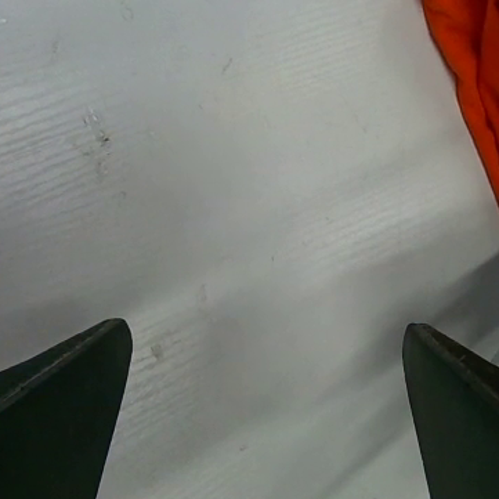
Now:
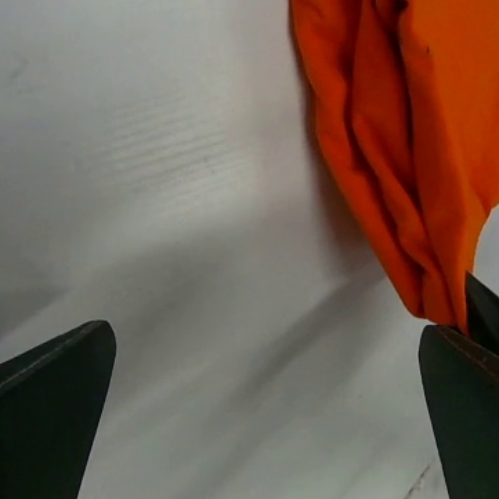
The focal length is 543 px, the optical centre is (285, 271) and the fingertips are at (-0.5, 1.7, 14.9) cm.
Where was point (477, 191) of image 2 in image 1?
out of view
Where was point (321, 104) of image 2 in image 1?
[461, 81]
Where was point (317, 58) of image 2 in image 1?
[453, 49]
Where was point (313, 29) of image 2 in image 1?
[446, 29]
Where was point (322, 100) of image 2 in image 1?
[461, 78]
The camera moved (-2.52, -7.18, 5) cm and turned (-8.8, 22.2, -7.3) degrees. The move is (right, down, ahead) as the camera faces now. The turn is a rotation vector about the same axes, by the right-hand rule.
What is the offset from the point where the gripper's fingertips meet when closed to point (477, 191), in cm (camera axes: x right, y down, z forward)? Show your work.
In image 1: out of view, so can't triangulate
Estimated depth ≈ 33.9 cm
Right of the camera = (x - centre x) · depth / focal length = (477 - 285) · 33.9 / 543 = 12.0 cm
Down from the camera = (y - centre y) · depth / focal length = (191 - 271) · 33.9 / 543 = -5.0 cm
Offset = (right, down, depth) - fingertips = (12.0, -5.0, 33.9) - (-0.5, 1.7, 14.9) = (12.5, -6.7, 19.0) cm
Would closing now pinch that exact spot? no
